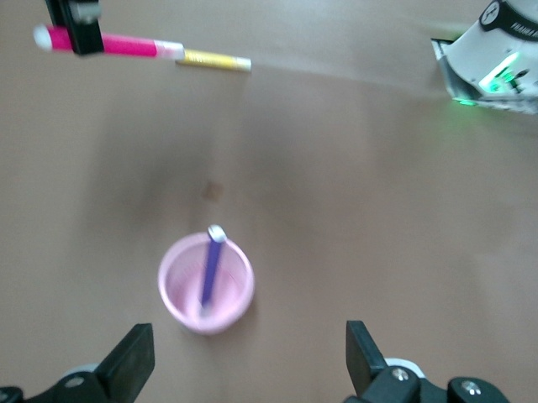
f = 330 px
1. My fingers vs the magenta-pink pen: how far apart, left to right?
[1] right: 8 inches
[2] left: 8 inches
2
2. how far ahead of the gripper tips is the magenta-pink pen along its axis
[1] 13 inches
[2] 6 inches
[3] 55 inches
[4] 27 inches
2
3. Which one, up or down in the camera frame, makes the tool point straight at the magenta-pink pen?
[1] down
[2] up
2
